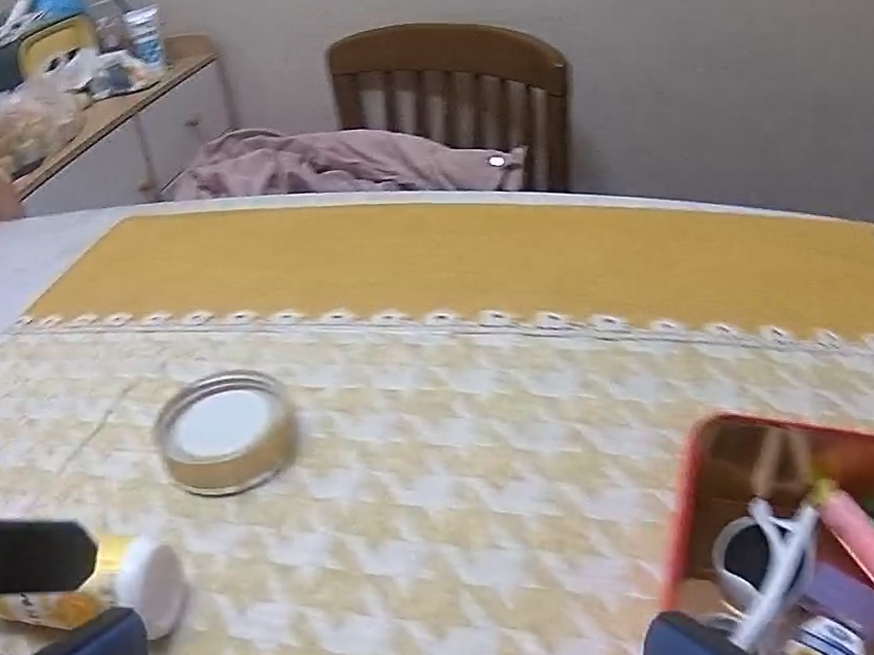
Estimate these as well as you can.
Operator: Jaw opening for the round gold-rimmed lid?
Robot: For the round gold-rimmed lid, the width is 7.3 centimeters.
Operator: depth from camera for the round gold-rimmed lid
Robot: The depth of the round gold-rimmed lid is 39.6 centimeters.
